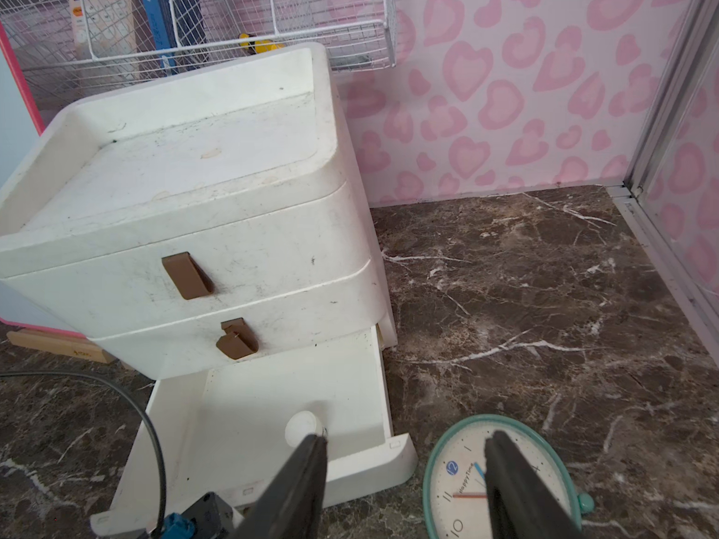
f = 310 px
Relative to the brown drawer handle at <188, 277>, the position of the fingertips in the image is lower.
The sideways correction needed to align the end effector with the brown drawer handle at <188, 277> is 16.0 cm left.
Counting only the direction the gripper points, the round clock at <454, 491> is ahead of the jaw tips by 10.0 cm.
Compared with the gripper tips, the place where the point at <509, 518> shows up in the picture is lower.
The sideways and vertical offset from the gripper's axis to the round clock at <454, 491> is 4.6 cm right and 18.9 cm down.
